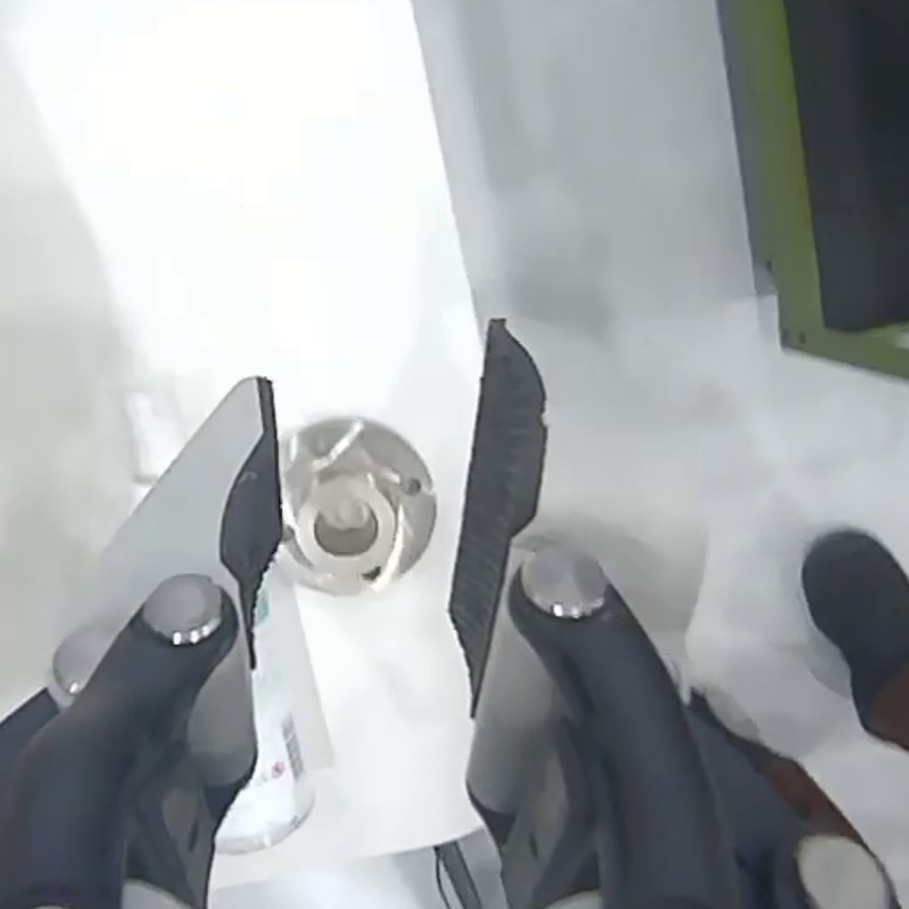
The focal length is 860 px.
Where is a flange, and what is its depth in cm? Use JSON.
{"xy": [352, 510], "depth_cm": 25.8}
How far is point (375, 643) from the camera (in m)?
0.28
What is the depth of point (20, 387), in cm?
26.1
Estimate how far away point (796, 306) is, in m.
0.74
